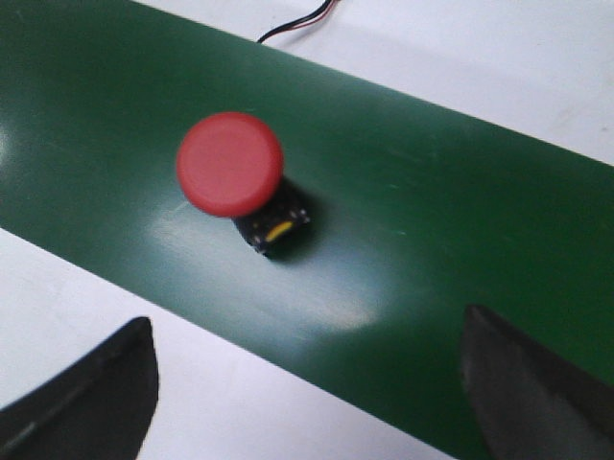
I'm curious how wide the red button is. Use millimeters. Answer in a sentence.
To grasp the red button, the gripper must open about 36 mm.
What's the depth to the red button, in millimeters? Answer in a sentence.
The depth of the red button is 159 mm.
